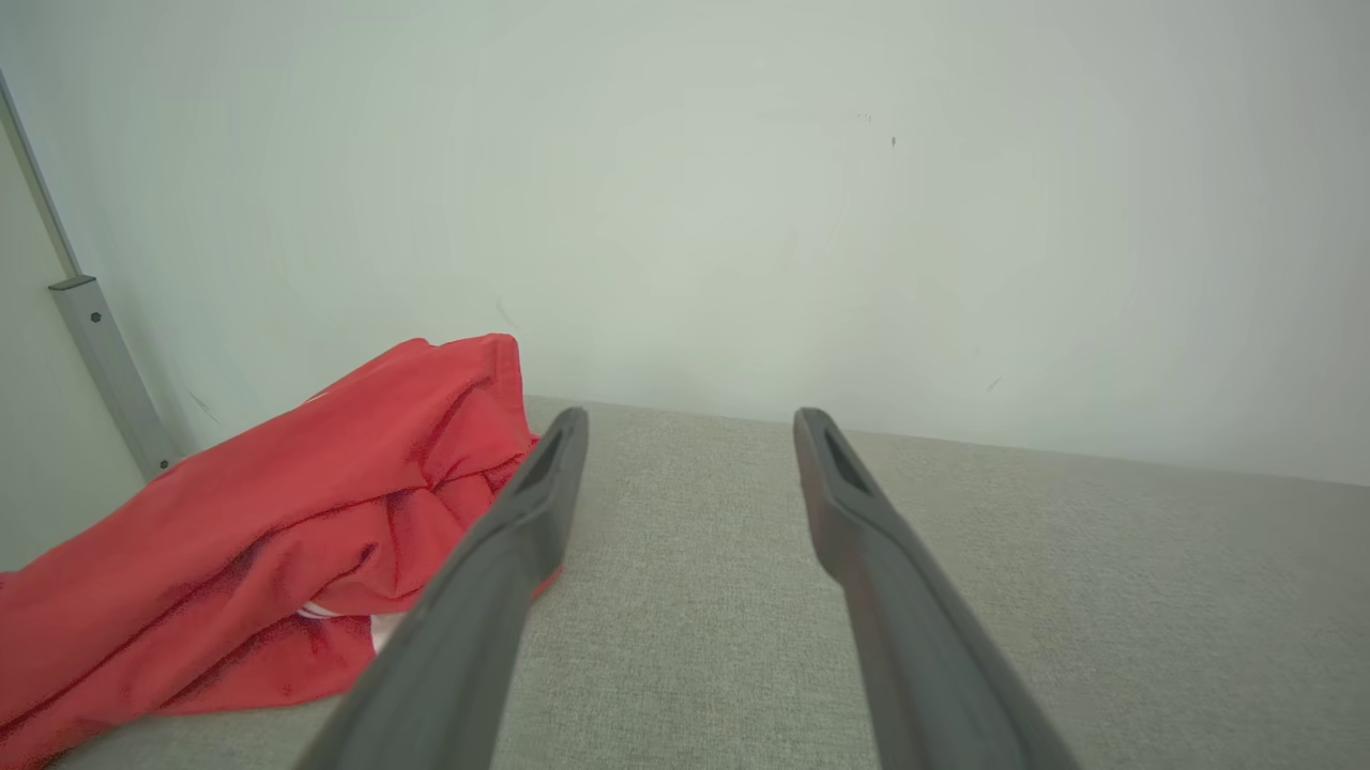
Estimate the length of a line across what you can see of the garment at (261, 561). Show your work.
Physical size ≈ 12.3 cm
Edges: (202, 452), (332, 693)
Size in pixels = √((332 − 202)² + (693 − 452)²) = 274 px
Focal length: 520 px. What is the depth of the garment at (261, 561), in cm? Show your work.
Depth = focal length × physical size ÷ size in pixels = 520 × 12.3 ÷ 274 = 23.3 cm
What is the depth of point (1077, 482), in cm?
40.5
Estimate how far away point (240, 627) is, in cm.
21.2
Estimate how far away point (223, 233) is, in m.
0.580
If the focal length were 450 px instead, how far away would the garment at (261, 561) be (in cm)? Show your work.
Depth = focal length × physical size ÷ size in pixels = 450 × 12.3 ÷ 274 = 20.2 cm
